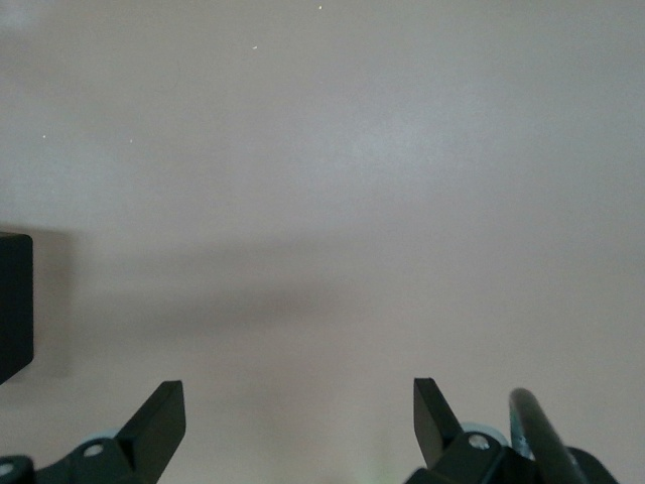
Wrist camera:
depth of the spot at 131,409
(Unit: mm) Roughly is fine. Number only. 678
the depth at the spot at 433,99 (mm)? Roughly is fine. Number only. 590
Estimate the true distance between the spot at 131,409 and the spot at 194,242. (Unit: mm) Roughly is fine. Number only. 323
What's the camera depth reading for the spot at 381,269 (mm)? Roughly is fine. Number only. 631
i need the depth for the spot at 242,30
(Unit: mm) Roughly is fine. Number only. 582
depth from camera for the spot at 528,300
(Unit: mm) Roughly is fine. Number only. 633
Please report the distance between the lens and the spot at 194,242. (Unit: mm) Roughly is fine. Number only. 632
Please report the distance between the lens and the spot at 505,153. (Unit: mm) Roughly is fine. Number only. 599
